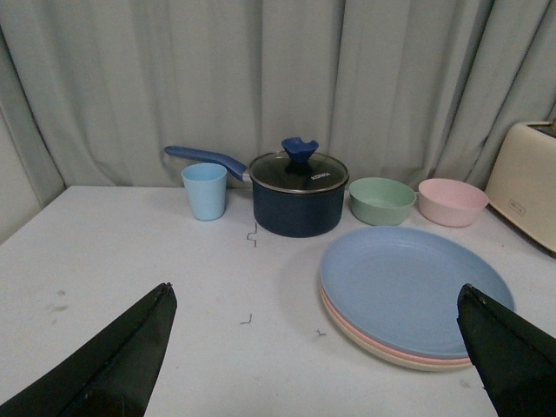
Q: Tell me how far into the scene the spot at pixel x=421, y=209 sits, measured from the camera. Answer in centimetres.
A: It's about 64.2 cm away.
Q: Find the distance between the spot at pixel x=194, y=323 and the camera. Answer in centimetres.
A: About 41.3 cm.
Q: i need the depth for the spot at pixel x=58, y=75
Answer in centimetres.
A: I'd say 56.5 cm.
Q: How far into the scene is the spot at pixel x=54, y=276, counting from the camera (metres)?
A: 0.486 m, roughly.
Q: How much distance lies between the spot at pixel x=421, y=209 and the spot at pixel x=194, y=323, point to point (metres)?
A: My estimate is 0.454 m.
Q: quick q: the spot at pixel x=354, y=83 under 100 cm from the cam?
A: yes
